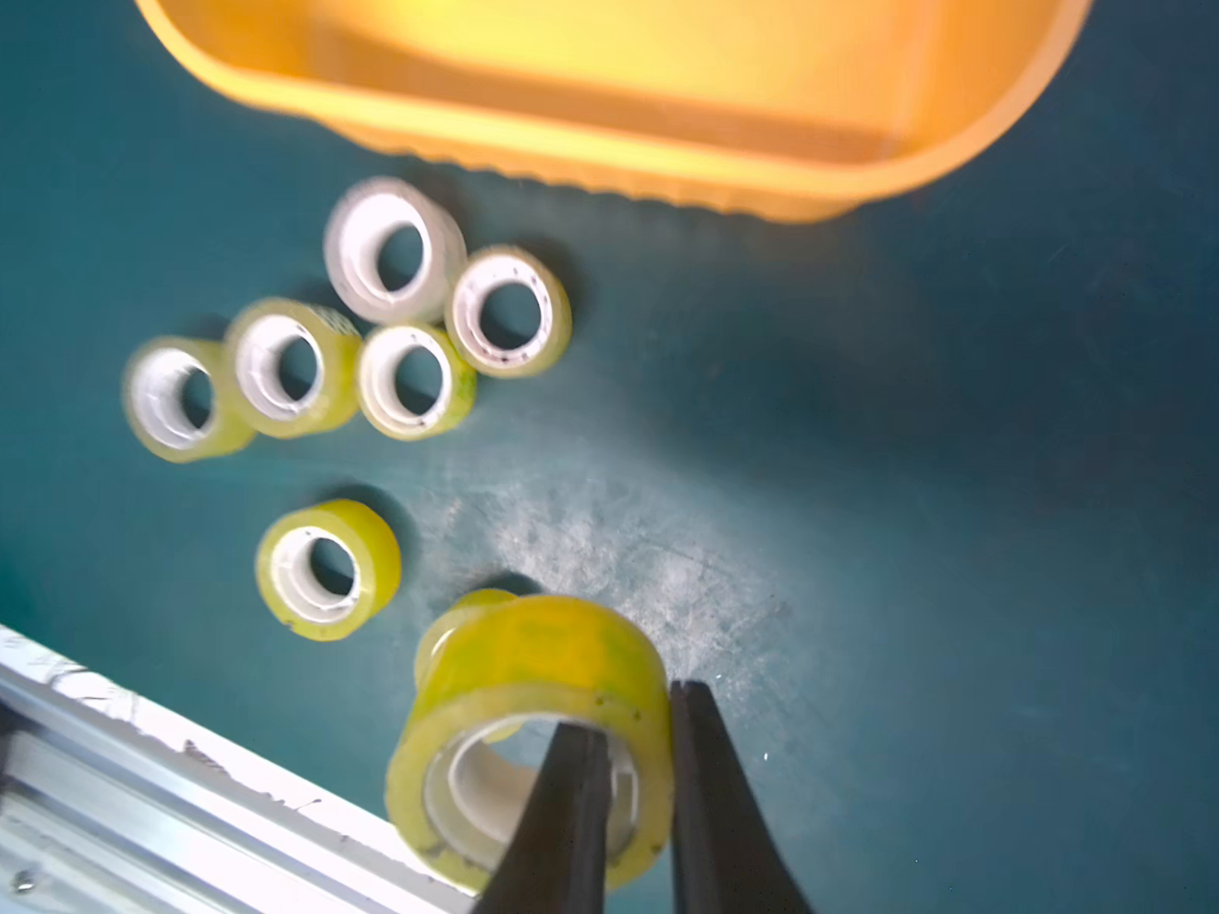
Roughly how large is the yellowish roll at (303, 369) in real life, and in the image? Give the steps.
Actual size ≈ 4.6 cm
Endpoints: (227, 365), (353, 372)
Size in the image = sqrt((353 - 227)^2 + (372 - 365)^2) = 126 px
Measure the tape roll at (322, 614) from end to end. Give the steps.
Actual size ≈ 4.7 cm
Endpoints: (289, 514), (367, 618)
Size in the image = sqrt((367 - 289)^2 + (618 - 514)^2) = 130 px
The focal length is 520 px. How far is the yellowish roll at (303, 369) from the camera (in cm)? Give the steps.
Distance = focal length * actual size / size in the image = 520 * 4.6 / 126 = 19.0 cm
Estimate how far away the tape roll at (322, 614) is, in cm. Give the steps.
Distance = focal length * actual size / size in the image = 520 * 4.7 / 130 = 18.8 cm
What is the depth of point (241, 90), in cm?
13.2
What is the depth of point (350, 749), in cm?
21.5
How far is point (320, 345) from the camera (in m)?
0.187
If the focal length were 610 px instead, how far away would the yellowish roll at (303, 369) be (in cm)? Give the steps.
Distance = focal length * actual size / size in the image = 610 * 4.6 / 126 = 22.3 cm
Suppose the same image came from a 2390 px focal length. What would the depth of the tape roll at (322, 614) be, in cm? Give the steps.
Distance = focal length * actual size / size in the image = 2390 * 4.7 / 130 = 86.4 cm
